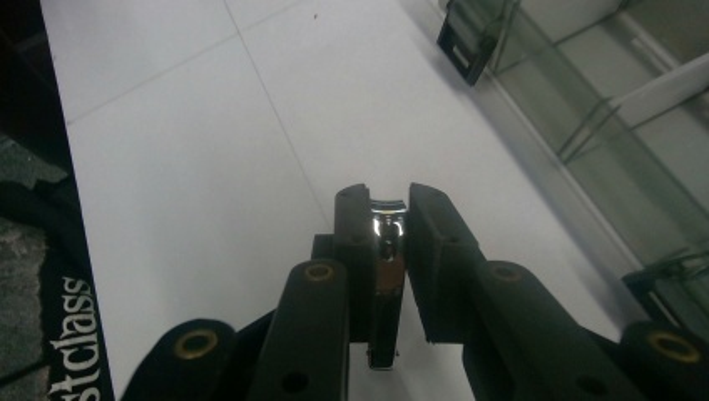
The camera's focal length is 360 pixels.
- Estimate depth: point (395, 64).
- About 17.2 centimetres
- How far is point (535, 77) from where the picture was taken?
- About 12.6 centimetres
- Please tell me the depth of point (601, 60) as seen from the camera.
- About 15.4 centimetres
